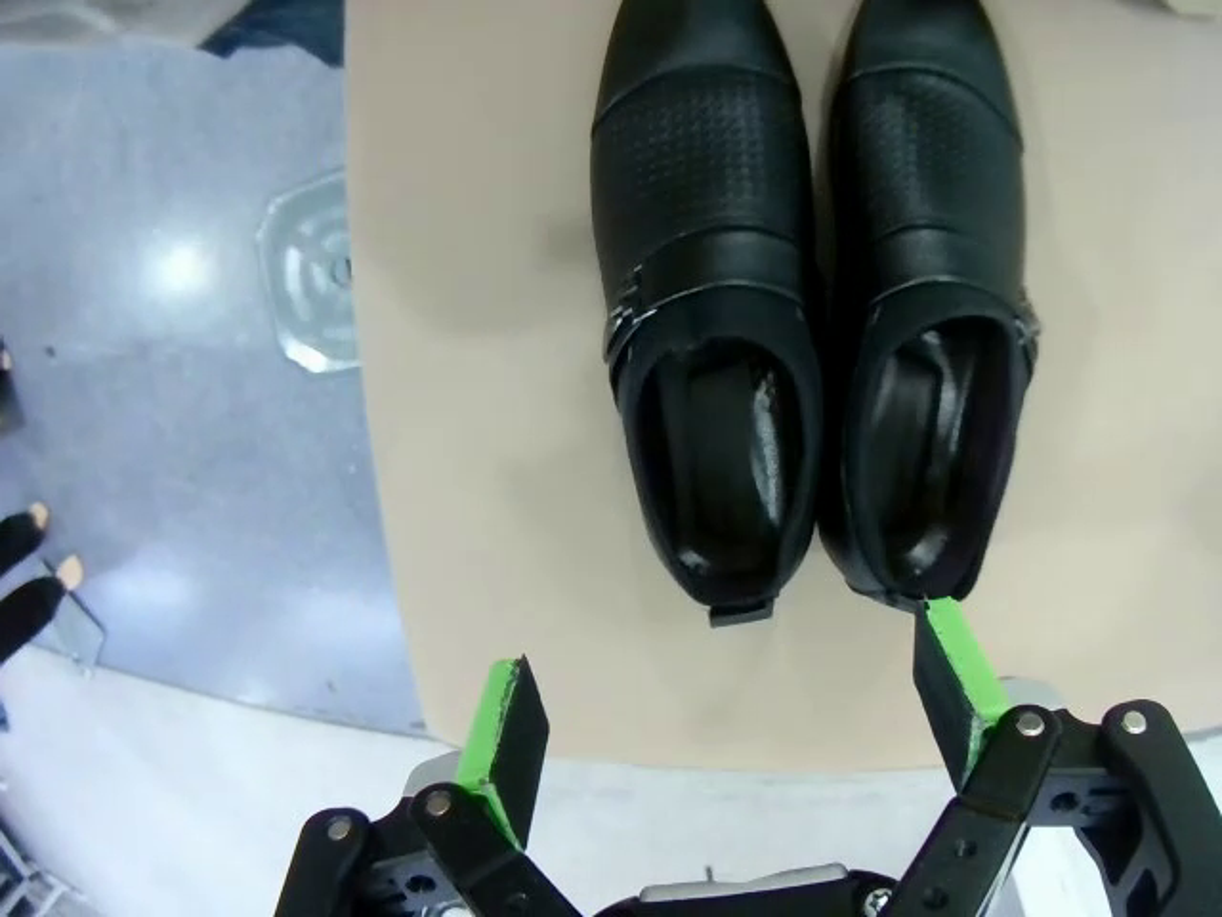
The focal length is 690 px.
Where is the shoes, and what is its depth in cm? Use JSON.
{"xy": [707, 287], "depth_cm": 21.1}
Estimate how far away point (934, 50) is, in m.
0.216
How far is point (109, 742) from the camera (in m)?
1.908
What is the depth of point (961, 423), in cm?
23.4
